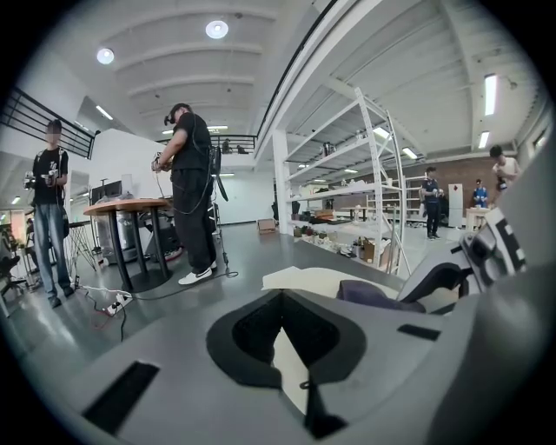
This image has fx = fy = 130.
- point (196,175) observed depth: 35 inches
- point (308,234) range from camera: 106 inches
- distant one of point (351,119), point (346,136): point (346,136)
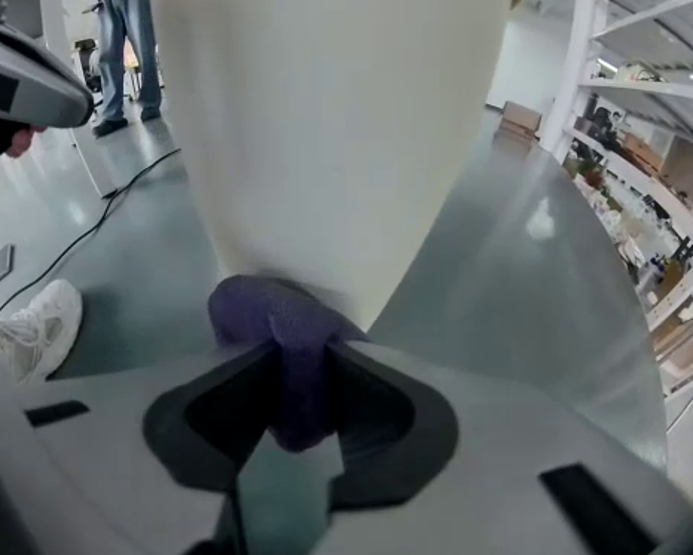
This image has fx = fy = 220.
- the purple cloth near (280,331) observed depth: 4 inches
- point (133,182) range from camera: 18 inches
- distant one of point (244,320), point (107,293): point (107,293)
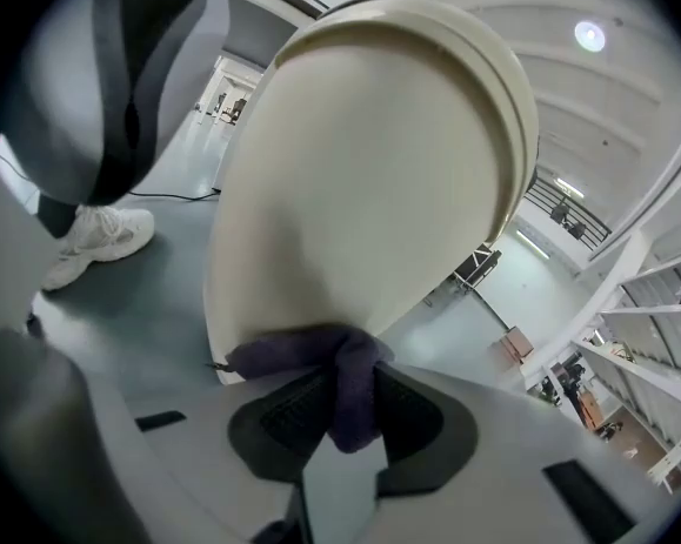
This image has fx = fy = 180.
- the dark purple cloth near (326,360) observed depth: 4 inches
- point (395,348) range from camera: 22 inches
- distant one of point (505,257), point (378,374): point (505,257)
